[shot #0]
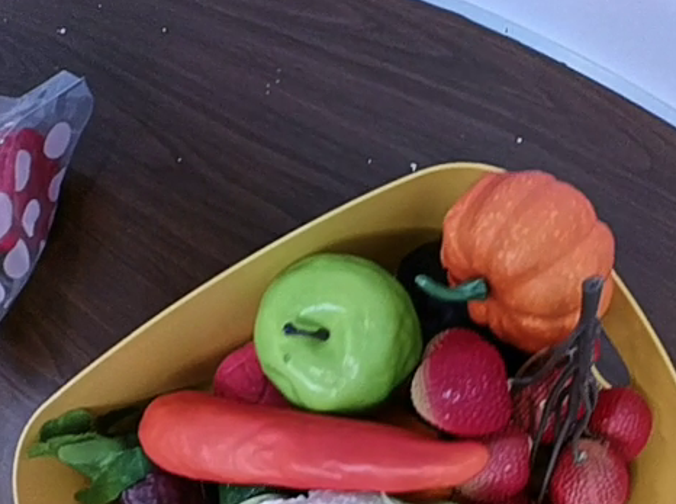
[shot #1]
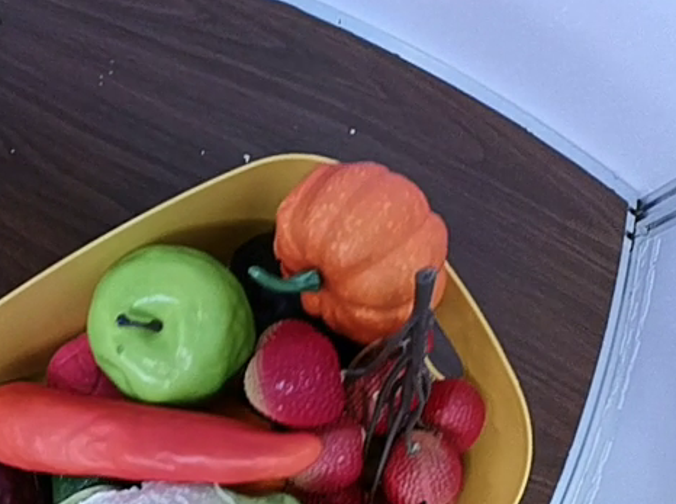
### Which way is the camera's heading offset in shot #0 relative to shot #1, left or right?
left

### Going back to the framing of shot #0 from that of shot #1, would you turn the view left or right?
left

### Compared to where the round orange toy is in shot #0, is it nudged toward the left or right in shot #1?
left

